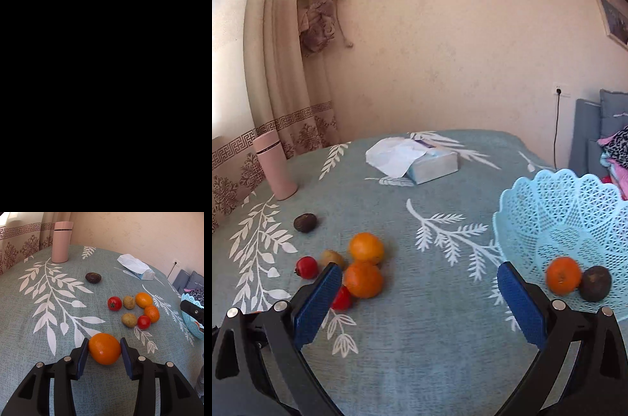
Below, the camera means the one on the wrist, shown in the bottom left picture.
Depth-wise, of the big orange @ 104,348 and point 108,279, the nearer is the big orange @ 104,348.
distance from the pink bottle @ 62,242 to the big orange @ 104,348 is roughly 0.343 m
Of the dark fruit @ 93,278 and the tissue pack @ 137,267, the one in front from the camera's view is the dark fruit.
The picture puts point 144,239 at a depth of 0.855 m.
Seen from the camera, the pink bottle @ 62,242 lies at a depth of 0.241 m.
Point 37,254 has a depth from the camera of 0.304 m.
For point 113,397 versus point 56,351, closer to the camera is point 113,397.
